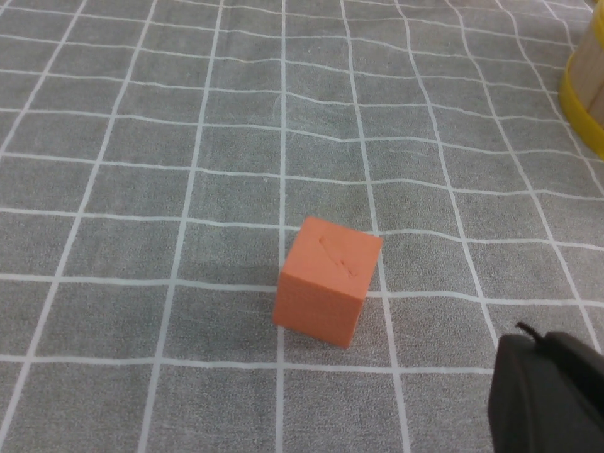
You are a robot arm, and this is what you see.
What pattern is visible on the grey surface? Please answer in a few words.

A grid of pale lines

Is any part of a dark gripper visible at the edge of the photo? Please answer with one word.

Yes

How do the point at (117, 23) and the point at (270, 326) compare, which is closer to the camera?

point at (270, 326)

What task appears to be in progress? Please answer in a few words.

Picking up a small block

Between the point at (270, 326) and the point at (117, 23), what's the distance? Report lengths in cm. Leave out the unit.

27.1

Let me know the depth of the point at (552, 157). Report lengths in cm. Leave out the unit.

35.4

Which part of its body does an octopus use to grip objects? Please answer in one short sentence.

An octopus grips objects with the suckers on its arms.

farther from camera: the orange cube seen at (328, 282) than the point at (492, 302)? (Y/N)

N

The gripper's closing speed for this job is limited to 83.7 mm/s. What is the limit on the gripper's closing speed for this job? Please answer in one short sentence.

The gripper's closing speed is limited to 83.7 mm/s.

